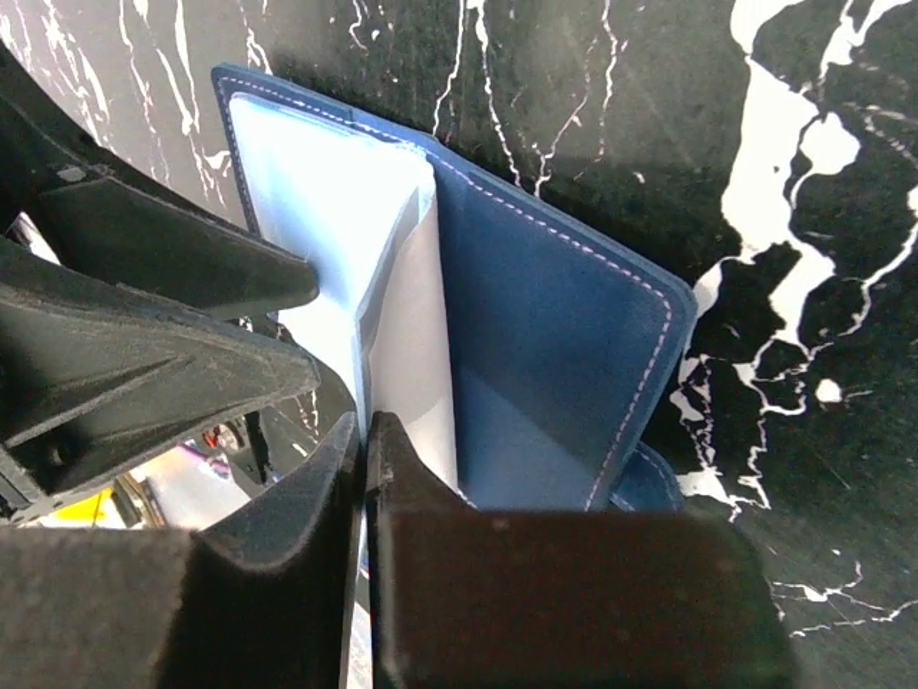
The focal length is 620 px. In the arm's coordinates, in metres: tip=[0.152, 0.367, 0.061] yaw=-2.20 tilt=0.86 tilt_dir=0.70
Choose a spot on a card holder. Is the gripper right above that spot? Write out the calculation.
Card holder: at (567, 316)
Spot straight below the gripper: (480, 349)
Offset right in the picture ≈ 0.024 m
Offset up in the picture ≈ 0.025 m
Picture right, in the arm's axes = (cos(yaw), sin(yaw)) = (cos(-2.20), sin(-2.20)) = (-0.589, -0.808)
Picture up, in the arm's axes = (-sin(yaw), cos(yaw)) = (0.808, -0.589)
Move = offset right * picture right + offset up * picture up = 0.024 * (-0.589, -0.808) + 0.025 * (0.808, -0.589) = (0.006, -0.034) m
Target = tip + move = (0.152, 0.367) + (0.006, -0.034) = (0.158, 0.333) m
Length of the move = sqrt(0.006^2 + (-0.034)^2) = 0.035 m
Lined up (within 0.02 m)? 0.035 >= 0.02, so no
